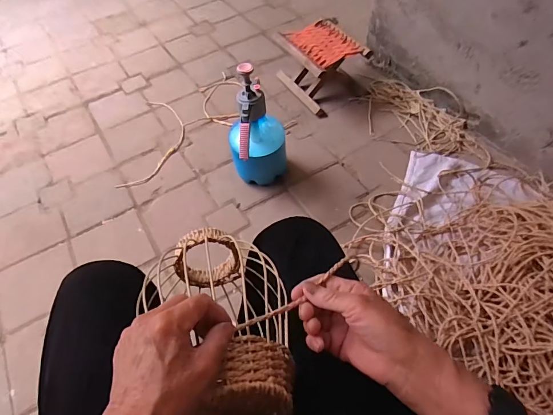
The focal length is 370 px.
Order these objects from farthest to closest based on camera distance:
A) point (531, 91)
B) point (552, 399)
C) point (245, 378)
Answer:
point (531, 91) → point (552, 399) → point (245, 378)

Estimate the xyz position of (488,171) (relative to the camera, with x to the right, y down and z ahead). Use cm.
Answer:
(65.6, -11.1, 115.6)

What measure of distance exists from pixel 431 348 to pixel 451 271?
68.1cm

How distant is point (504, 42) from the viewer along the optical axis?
3.375ft

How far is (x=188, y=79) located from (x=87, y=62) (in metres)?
0.515

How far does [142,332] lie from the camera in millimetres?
284

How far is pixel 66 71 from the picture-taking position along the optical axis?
1.611 m

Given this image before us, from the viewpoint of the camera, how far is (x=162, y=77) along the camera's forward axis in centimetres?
155.6

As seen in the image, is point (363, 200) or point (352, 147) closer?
point (363, 200)

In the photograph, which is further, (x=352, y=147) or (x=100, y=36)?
(x=100, y=36)

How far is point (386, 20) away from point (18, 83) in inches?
59.40

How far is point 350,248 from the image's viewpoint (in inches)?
38.58

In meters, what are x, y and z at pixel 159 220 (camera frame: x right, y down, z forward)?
(-0.342, 0.037, 1.085)

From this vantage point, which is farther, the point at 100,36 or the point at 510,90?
the point at 100,36

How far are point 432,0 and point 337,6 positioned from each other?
26.94 inches

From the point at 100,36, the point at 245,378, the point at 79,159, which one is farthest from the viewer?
the point at 100,36

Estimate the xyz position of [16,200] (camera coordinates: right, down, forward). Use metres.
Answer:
(-0.815, -0.022, 1.169)

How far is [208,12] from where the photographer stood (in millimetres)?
1857

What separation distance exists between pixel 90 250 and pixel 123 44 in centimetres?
113.3

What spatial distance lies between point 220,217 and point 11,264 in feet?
1.914

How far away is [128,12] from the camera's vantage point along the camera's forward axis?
6.265 ft

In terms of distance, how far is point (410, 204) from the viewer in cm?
107.4

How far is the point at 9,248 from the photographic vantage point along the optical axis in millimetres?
1064
